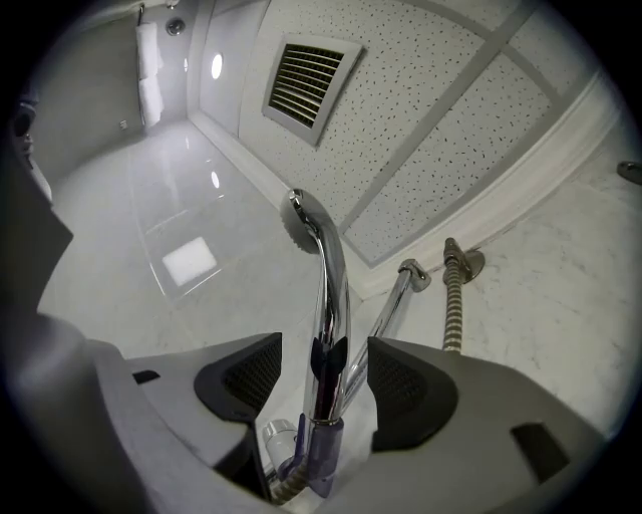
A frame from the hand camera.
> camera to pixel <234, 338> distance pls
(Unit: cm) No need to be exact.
28 cm
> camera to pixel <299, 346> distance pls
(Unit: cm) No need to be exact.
33 cm
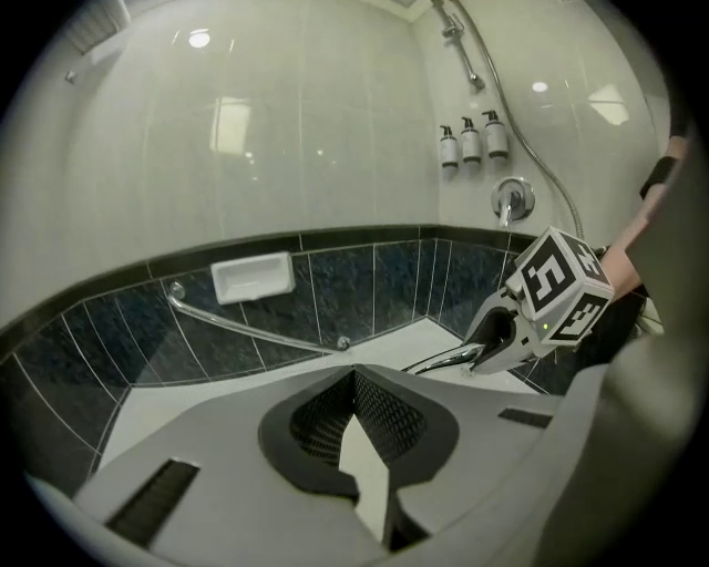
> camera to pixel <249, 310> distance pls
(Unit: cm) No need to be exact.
47 cm
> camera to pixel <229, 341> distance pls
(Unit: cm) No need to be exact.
47 cm
